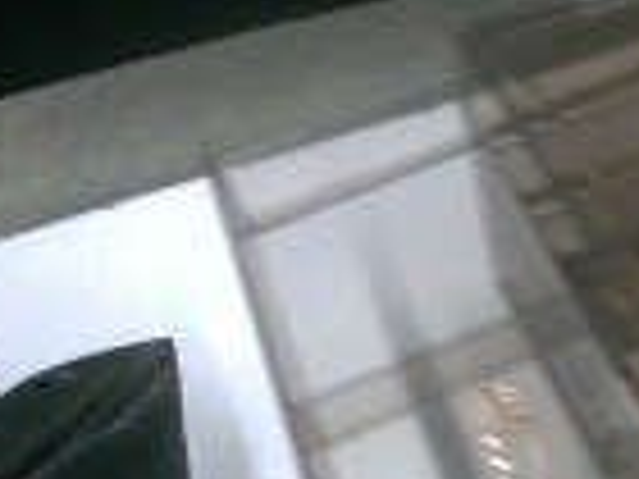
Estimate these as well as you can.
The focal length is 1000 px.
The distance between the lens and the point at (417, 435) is 11.9 inches.
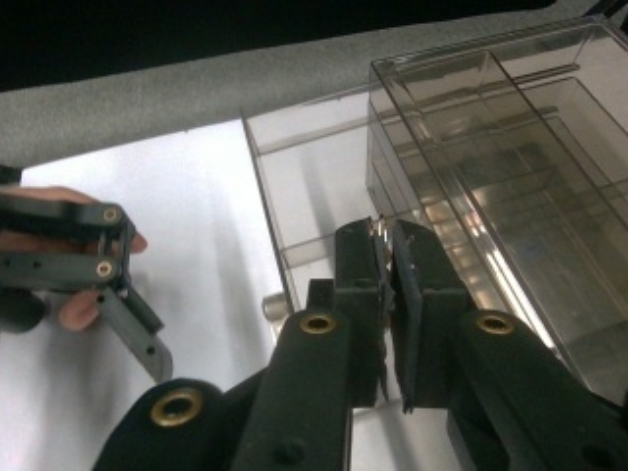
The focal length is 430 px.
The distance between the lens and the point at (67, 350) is 10.2 inches.
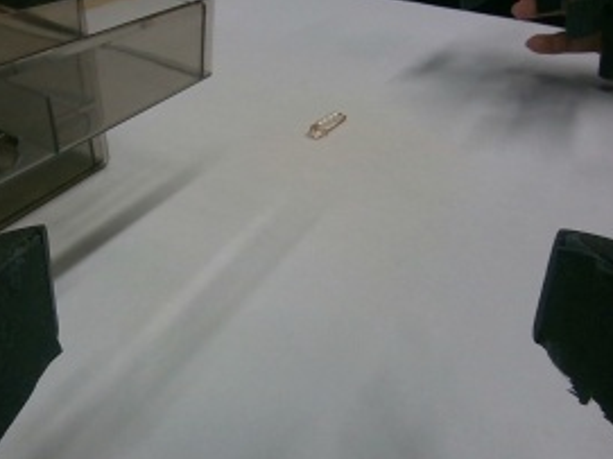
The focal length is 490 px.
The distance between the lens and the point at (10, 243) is 2.9 inches.
